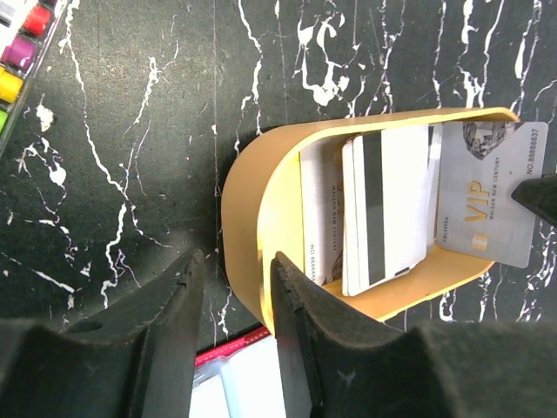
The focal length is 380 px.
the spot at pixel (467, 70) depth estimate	26.1 centimetres
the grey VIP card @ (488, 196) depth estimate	23.0 centimetres
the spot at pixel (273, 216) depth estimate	19.1 centimetres
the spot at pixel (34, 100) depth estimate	12.9 centimetres
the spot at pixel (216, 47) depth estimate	16.2 centimetres
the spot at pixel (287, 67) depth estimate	18.5 centimetres
